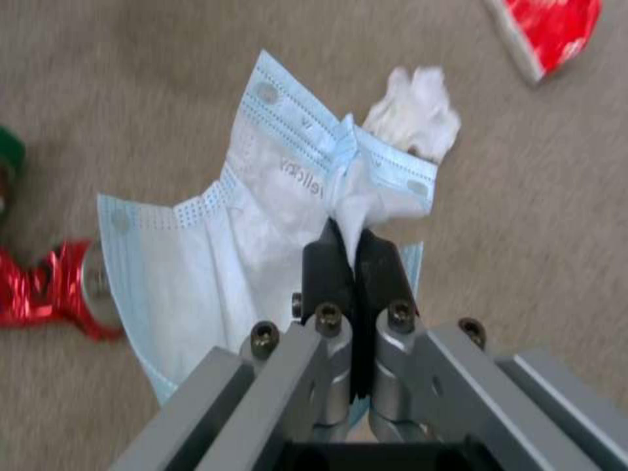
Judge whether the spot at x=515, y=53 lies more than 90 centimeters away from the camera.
No
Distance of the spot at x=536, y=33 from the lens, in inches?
Around 13.9 inches.
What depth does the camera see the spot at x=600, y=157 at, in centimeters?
33.4 centimeters.
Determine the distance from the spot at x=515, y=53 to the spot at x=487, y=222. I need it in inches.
I get 7.0 inches.
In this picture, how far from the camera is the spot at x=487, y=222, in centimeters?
30.1 centimeters, roughly.
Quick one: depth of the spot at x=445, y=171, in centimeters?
Somewhere near 31.4 centimeters.
